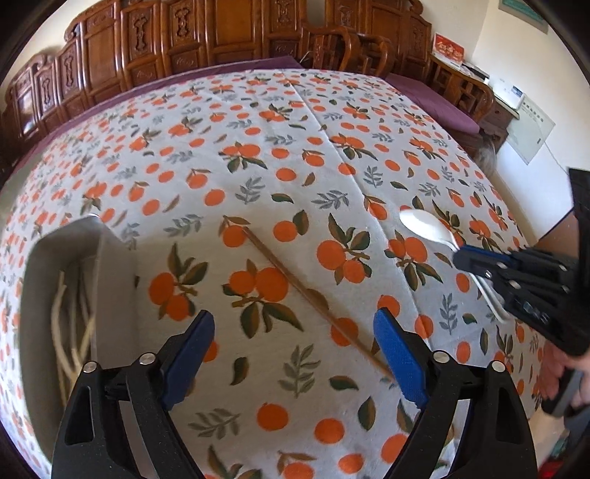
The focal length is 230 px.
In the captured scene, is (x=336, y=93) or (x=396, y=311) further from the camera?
(x=336, y=93)

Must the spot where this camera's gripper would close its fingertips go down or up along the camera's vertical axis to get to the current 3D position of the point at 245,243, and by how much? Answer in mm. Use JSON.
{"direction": "up", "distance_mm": 41}

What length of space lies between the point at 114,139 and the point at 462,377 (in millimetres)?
490

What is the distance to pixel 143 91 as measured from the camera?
2.088ft

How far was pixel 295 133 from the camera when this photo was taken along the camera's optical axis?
0.27m

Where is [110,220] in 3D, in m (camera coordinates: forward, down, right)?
(0.185, -0.033, -0.200)

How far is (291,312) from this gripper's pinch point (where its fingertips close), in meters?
0.03

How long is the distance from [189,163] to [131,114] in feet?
0.93

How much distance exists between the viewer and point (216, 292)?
0.16m

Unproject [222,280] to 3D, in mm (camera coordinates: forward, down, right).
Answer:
(167, 23, -55)

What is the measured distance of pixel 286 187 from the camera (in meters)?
0.22

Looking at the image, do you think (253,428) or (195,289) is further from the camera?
(195,289)

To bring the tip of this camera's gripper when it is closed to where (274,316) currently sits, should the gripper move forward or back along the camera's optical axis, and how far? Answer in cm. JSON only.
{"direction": "forward", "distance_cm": 2.6}

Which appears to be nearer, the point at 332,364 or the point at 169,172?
the point at 332,364

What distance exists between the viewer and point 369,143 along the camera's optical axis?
274 millimetres

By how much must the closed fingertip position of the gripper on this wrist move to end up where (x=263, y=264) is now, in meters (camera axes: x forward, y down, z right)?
(0.046, -0.024, -0.024)

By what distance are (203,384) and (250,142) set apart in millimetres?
259

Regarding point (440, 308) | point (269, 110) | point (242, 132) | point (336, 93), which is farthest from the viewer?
point (336, 93)

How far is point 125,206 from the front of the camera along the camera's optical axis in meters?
0.20

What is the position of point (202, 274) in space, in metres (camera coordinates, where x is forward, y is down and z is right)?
(0.168, 0.019, -0.072)

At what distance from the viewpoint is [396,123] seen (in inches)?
12.65

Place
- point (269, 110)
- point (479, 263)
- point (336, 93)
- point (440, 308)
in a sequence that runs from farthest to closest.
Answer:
point (336, 93), point (269, 110), point (440, 308), point (479, 263)

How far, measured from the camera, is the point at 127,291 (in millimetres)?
139

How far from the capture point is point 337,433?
0.12 metres

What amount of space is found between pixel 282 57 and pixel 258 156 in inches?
38.93

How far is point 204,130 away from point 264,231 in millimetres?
195
